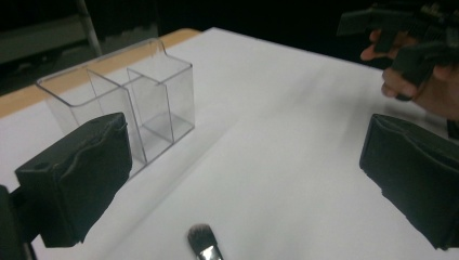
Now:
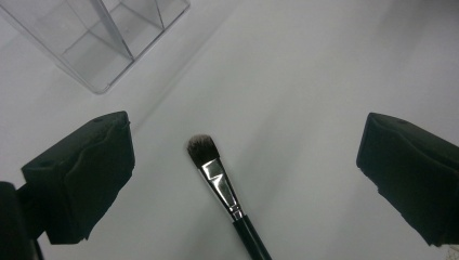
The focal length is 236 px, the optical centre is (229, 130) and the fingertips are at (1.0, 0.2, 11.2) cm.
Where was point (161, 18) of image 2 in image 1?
[173, 135]
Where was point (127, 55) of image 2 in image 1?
[142, 160]
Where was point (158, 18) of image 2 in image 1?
[170, 135]
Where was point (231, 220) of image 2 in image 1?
out of view
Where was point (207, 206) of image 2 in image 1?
out of view
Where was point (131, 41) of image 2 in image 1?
[147, 150]
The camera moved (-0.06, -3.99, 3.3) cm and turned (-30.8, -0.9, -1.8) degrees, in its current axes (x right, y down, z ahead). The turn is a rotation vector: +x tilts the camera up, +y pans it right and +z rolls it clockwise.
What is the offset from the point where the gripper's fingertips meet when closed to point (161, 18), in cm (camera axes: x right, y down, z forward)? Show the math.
Match in image 1: (173, 135)
Lens distortion: small
With the camera's turn undone = (173, 135) rotated by (30.8, 0.9, 1.8) degrees = (171, -6)
Shift in y = -6 - 18 = -24 px
Pixels from centre = -6 - 130 = -136 px
Depth = (focal length × move down - pixels from centre × move ahead) / shift = (236 × (-3.99) - (-136) × 3.3) / (-24) = (-941.64 - (-448.8)) / (-24) = -492.84 / (-24) = 20.5 cm
Right of the camera = (x - centre x) × depth / focal length = (161 - 229) × 20.5 / 236 = -5.9 cm
Down from the camera = (y - centre y) × depth / focal length = (18 - 130) × 20.5 / 236 = -9.7 cm
From the fingertips = (right, down, depth) - fingertips = (-5.9, -9.7, 20.5) - (1.0, 0.2, 11.2) = (-6.9, -9.9, 9.3) cm
Between the fingers? no
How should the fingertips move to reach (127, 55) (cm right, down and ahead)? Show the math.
Match in image 1: (142, 160)
Lens distortion: small
With the camera's turn undone = (142, 160) rotated by (30.8, 0.9, 1.8) degrees = (140, 24)
Shift in y = 24 - 55 = -31 px
Pixels from centre = 24 - 130 = -106 px
Depth = (focal length × move down - pixels from centre × move ahead) / shift = (236 × (-3.99) - (-106) × 3.3) / (-31) = (-941.64 - (-349.8)) / (-31) = -591.84 / (-31) = 19.1 cm
Right of the camera = (x - centre x) × depth / focal length = (127 - 229) × 19.1 / 236 = -8.3 cm
Down from the camera = (y - centre y) × depth / focal length = (55 - 130) × 19.1 / 236 = -6.1 cm
From the fingertips = (right, down, depth) - fingertips = (-8.3, -6.1, 19.1) - (1.0, 0.2, 11.2) = (-9.3, -6.3, 7.9) cm
Between the fingers? no
